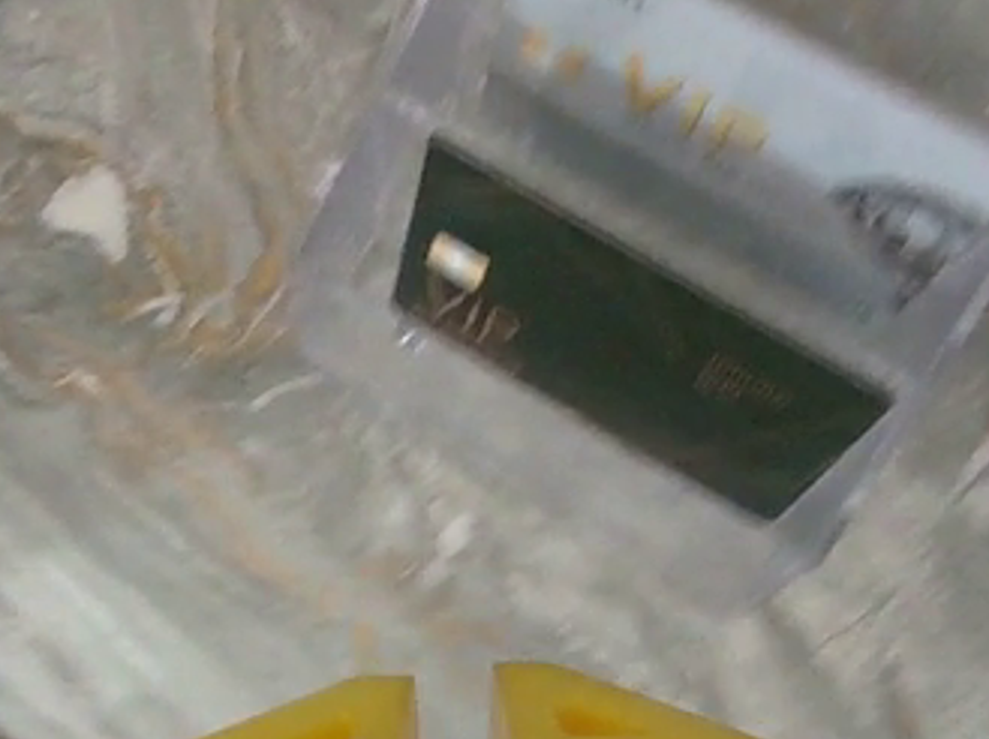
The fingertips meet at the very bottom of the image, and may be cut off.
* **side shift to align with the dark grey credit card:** Right by 4cm
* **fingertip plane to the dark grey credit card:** 11cm
